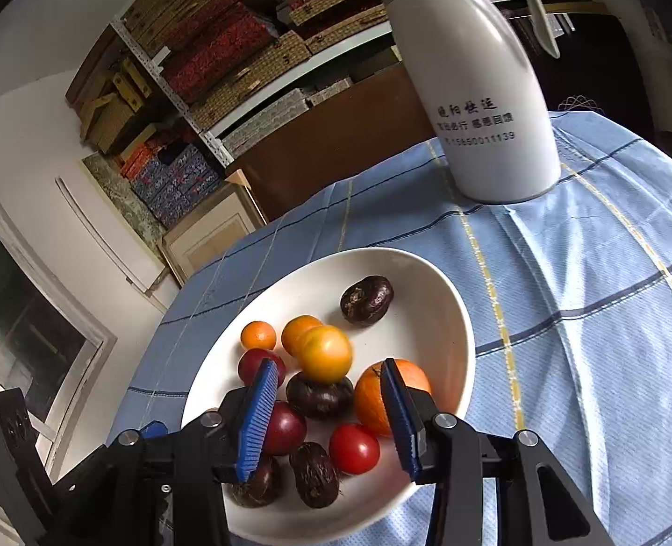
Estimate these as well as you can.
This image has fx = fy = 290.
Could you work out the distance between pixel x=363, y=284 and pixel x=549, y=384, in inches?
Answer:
I get 6.4 in.
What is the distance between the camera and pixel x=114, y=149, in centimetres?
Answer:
Roughly 112.4 cm from the viewpoint.
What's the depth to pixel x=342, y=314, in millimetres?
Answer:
Somewhere near 240 mm.
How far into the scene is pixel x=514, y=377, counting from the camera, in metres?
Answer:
Close to 0.144 m.
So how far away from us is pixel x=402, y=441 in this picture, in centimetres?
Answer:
Pixel x=402, y=441 sits about 7.5 cm away.
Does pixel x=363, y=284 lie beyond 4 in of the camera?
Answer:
yes
